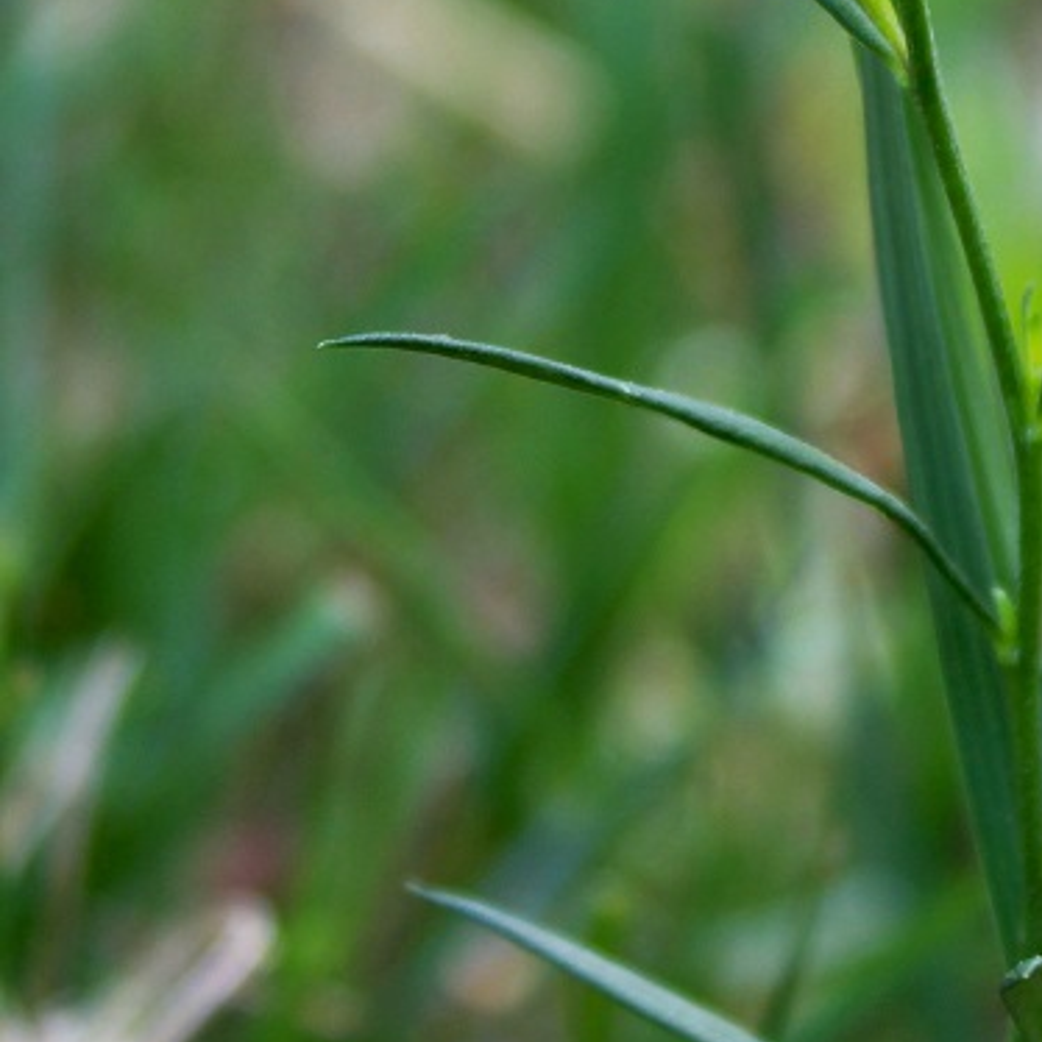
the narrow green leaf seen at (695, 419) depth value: 111 millimetres
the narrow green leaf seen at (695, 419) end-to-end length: 20 millimetres
